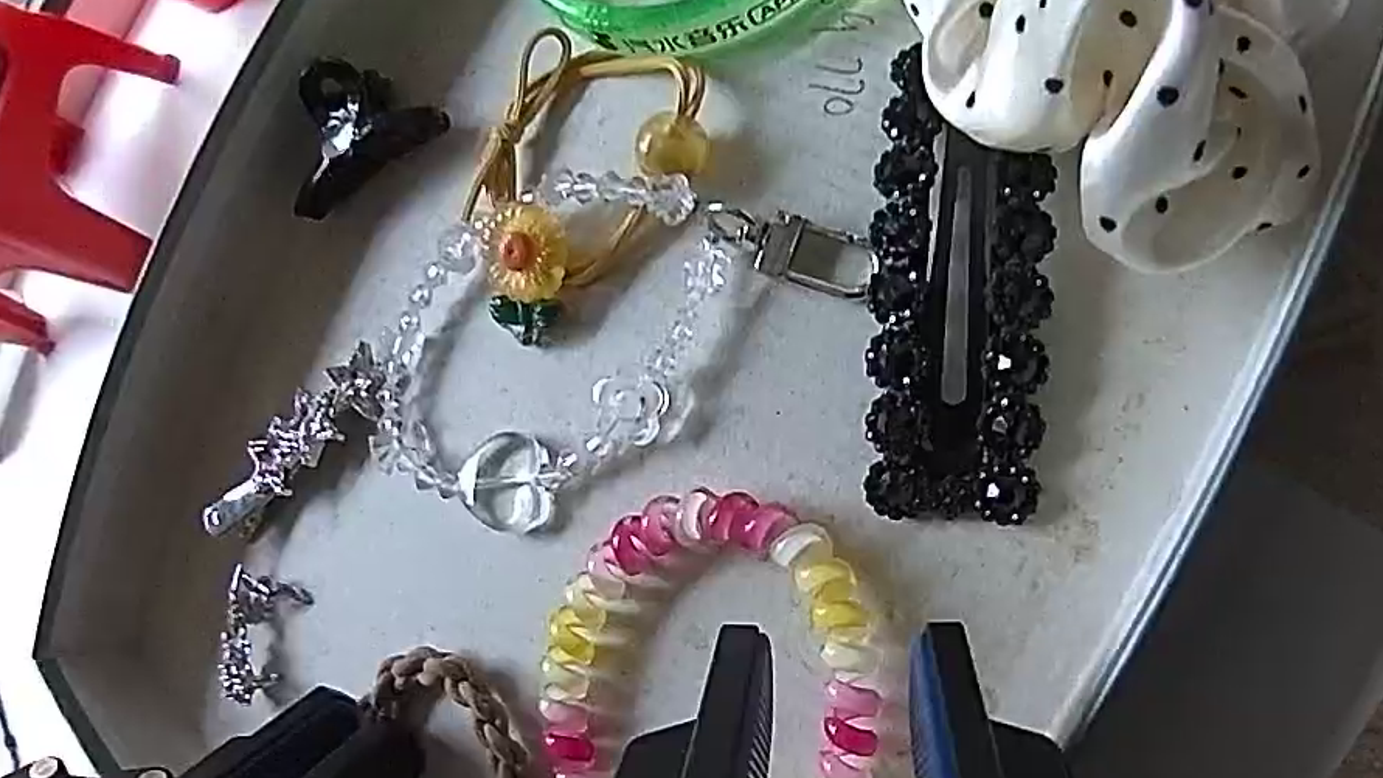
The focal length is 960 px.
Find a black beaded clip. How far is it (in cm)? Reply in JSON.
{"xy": [966, 229], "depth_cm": 14.8}
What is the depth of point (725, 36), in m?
0.17
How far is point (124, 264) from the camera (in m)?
1.03
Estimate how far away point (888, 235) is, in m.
0.15
